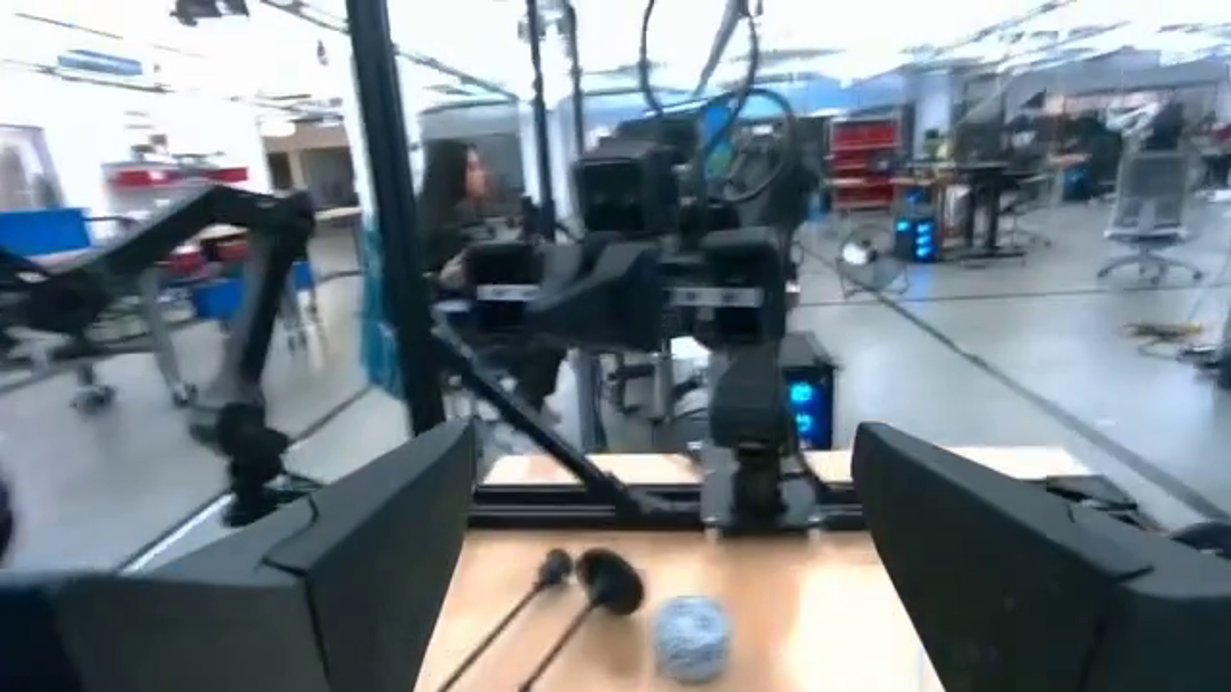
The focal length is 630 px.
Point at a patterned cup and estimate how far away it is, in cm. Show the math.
Location: (687, 631)
Opposite edges: (654, 639), (728, 639)
Size in pixels = 728 - 654 = 74 px
Real size ≈ 5.6 cm
Distance = focal length × real size / size in pixels = 630 × 5.6 / 74 = 47.7 cm
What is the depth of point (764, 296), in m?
0.33
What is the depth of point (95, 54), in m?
4.37
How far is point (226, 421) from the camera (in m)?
0.70
